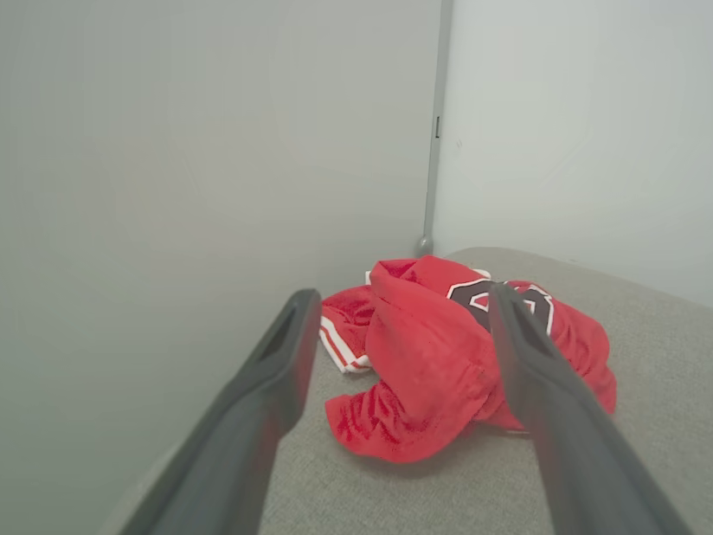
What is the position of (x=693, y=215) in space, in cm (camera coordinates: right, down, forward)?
(46.6, -7.2, 52.1)

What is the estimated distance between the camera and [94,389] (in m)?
0.454

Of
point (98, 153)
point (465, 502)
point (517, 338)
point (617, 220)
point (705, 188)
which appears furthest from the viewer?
point (617, 220)

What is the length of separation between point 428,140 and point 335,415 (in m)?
0.577

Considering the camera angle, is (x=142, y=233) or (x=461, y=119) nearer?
(x=142, y=233)

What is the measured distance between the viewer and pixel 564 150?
2.023ft

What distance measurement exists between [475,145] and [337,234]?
29.6 centimetres

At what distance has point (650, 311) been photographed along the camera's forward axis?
0.383 meters

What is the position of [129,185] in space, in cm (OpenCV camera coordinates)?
(-20.3, -7.4, 41.7)

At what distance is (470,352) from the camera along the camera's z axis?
0.839 ft

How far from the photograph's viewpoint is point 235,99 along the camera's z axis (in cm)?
46.4

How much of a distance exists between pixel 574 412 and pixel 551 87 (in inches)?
26.13

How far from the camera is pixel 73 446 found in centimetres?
46.0

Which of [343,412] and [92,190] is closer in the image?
[343,412]

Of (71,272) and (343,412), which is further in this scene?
(71,272)

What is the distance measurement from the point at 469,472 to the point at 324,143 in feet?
1.450

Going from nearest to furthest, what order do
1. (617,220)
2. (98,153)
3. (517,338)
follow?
(517,338) < (98,153) < (617,220)

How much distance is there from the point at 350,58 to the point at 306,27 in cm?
7.5

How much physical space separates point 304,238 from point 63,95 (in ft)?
0.974

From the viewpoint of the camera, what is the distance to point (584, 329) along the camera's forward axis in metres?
0.289

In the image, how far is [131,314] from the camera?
45.5cm

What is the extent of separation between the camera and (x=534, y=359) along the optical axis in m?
0.074

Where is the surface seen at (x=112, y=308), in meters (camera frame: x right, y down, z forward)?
(-0.230, 0.039, 0.441)
